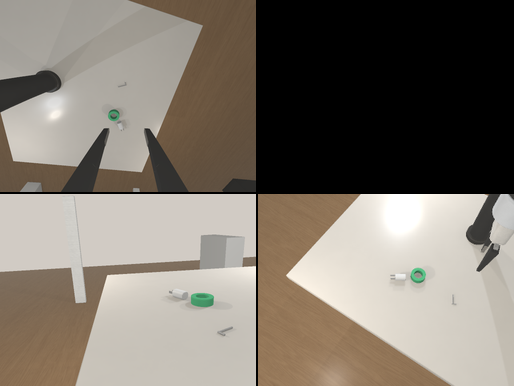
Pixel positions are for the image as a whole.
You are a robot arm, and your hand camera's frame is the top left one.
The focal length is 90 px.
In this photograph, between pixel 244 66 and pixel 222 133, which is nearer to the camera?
pixel 244 66

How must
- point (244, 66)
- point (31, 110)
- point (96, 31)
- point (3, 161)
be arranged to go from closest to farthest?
point (96, 31)
point (31, 110)
point (244, 66)
point (3, 161)

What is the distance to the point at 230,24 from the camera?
91.5 centimetres

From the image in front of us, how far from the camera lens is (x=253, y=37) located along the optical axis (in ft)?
3.178

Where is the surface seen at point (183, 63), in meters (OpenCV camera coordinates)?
(0.237, -0.140, 0.386)

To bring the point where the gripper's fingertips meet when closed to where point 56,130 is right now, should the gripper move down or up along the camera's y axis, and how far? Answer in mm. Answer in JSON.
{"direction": "down", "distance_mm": 129}

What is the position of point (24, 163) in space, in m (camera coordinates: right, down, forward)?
(-1.607, 1.043, 1.388)

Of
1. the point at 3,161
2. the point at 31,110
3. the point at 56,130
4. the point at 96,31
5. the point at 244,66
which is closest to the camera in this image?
the point at 96,31

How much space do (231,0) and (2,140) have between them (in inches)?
122.17

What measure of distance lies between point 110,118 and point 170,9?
3.666ft

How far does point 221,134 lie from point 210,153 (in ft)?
1.352

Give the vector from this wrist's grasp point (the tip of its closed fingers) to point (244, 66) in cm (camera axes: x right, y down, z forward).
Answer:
(139.3, -40.8, 93.1)

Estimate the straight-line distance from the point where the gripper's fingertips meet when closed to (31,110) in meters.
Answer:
0.531

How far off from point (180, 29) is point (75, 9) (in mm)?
382

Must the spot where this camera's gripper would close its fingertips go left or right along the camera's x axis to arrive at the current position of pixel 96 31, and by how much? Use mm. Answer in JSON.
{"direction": "left", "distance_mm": 115}

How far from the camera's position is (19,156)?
1.664 feet

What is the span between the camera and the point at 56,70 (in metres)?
0.367

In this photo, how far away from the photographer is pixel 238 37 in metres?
0.958

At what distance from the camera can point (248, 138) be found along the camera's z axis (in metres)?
1.487

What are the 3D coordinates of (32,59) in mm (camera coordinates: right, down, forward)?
(-372, -142, 348)

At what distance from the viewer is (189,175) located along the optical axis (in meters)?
1.737

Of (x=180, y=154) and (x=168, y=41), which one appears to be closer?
(x=168, y=41)

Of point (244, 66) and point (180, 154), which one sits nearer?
point (244, 66)

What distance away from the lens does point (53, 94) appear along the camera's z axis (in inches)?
15.70

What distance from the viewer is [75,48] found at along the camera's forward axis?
344 millimetres

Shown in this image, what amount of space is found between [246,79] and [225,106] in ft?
1.314

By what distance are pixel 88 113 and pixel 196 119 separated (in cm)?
148.0
